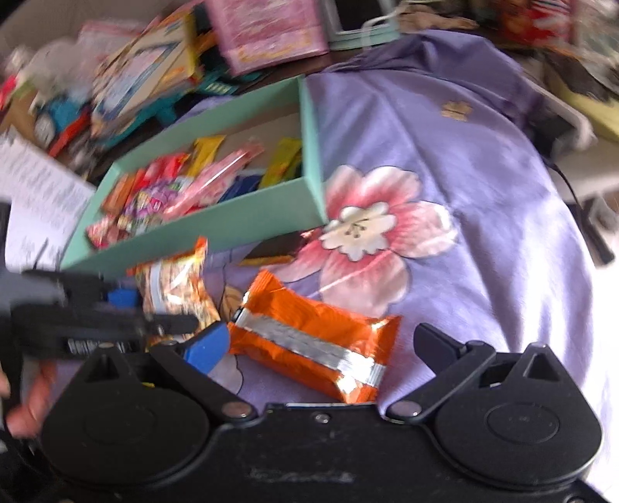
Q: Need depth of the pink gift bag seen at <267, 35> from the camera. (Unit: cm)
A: 45 cm
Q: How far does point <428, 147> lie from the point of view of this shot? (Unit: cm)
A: 28 cm
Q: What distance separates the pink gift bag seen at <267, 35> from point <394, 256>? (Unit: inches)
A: 21 in
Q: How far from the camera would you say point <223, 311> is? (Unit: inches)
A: 9 in
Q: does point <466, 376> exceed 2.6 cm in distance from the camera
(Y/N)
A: Y
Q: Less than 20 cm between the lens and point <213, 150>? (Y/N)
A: N
